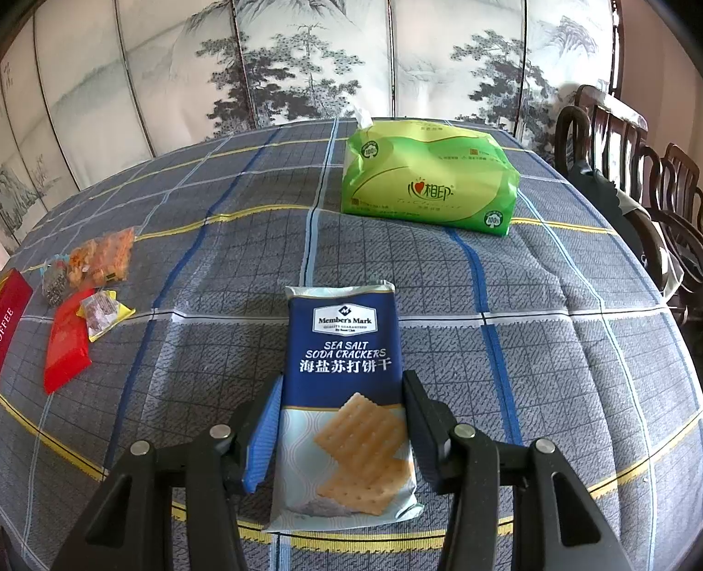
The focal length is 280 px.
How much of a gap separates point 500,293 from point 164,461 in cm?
18.1

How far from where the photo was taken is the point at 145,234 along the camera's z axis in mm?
234

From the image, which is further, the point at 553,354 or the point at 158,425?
the point at 553,354

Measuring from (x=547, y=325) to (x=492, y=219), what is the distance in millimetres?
87

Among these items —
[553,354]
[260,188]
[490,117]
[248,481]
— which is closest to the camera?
[248,481]

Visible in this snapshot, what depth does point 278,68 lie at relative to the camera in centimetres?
69.7

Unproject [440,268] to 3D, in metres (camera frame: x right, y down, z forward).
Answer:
(0.055, -0.011, 0.167)

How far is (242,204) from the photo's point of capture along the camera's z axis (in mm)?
245

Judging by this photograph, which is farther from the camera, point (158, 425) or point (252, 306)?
point (252, 306)

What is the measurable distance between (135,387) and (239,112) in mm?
979

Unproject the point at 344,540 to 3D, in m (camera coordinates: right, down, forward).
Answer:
(-0.002, 0.098, 0.076)

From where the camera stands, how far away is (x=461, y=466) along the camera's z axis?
2.48 inches

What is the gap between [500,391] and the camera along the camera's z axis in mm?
116

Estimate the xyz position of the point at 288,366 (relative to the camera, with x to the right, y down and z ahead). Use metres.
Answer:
(-0.026, 0.033, 0.110)

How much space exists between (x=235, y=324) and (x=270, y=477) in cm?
8.5

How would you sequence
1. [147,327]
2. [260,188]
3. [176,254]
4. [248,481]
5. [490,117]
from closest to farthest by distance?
1. [248,481]
2. [147,327]
3. [176,254]
4. [260,188]
5. [490,117]

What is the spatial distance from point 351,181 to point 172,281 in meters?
0.15

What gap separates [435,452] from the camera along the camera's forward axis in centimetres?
6.8

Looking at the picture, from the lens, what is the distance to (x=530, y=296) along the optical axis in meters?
0.15

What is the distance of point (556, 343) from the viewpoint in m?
0.13

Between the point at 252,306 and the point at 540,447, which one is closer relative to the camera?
the point at 540,447

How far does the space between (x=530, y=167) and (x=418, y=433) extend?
0.38 m

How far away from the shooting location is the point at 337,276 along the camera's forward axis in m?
0.17
